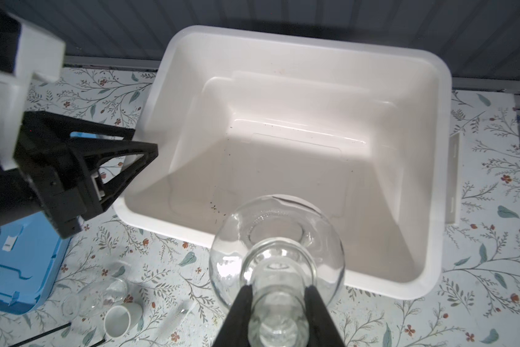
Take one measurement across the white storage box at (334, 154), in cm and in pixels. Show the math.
Real size ≈ 32.4 cm
Edges: (146, 103), (445, 184)
Apparent size = √((445 - 146)² + (184 - 103)²) = 310 px
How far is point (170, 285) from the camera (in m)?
0.362
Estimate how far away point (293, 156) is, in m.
0.390
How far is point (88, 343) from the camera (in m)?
0.354
